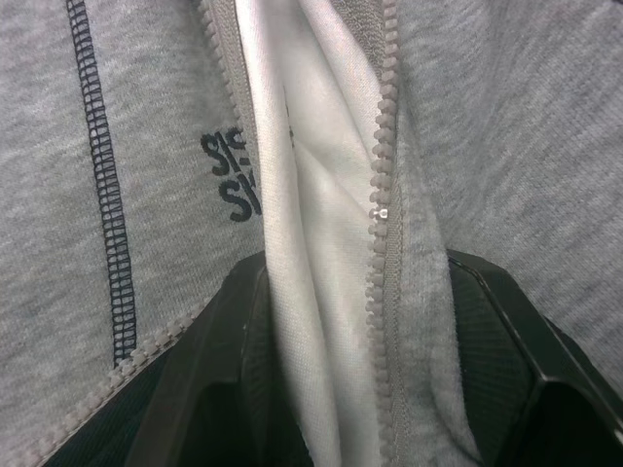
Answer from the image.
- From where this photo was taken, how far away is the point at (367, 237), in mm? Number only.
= 90
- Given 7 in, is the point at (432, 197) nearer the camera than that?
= yep
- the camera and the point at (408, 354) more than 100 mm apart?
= nope
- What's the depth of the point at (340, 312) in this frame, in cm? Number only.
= 8.7
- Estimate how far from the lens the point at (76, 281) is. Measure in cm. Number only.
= 9.0
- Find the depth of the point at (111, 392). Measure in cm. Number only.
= 8.3
